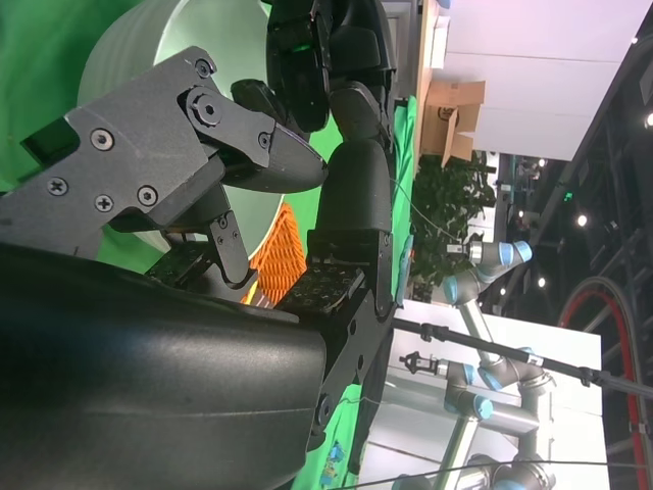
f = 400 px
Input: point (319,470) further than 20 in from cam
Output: Yes.
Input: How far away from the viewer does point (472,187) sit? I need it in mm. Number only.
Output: 4349
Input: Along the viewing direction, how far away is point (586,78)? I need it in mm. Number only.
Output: 2131
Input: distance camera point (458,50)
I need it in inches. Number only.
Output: 85.2
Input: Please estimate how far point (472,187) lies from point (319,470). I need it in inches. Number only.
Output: 158.3
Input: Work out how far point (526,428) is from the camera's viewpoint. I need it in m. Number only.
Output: 1.538
